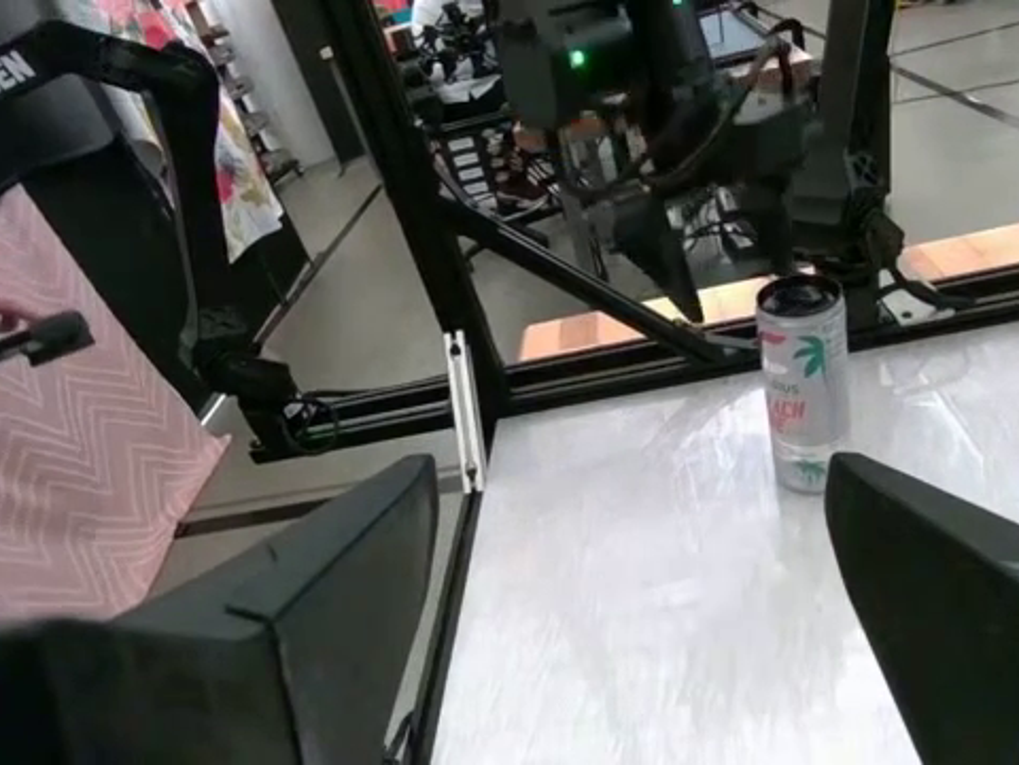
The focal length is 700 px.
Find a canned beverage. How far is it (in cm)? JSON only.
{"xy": [799, 304], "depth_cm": 45.1}
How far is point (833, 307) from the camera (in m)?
0.44
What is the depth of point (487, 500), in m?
0.62
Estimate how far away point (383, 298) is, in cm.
341.1
